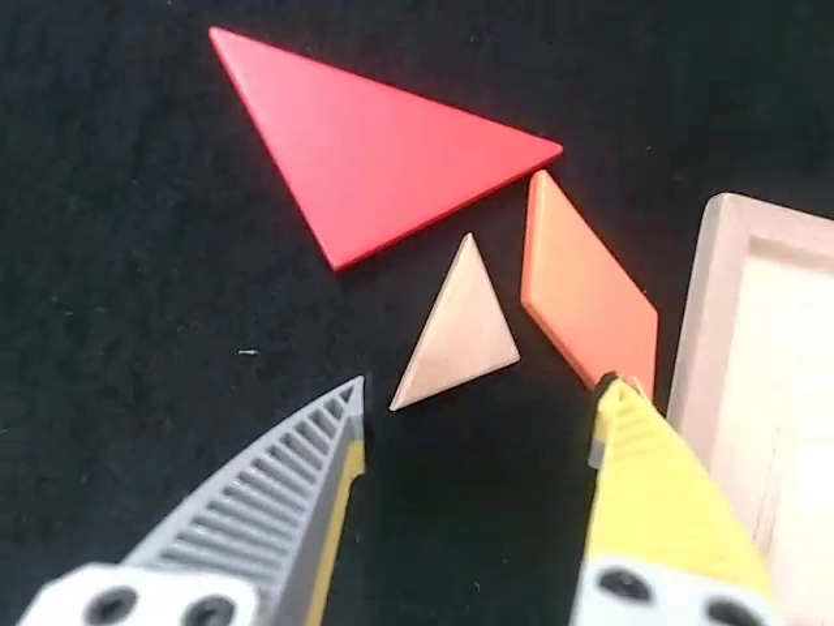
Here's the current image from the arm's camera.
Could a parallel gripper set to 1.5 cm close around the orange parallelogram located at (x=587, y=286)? No
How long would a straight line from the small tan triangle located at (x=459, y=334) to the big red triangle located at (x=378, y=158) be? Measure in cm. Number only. 5.1
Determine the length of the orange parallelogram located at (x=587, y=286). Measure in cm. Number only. 5.4
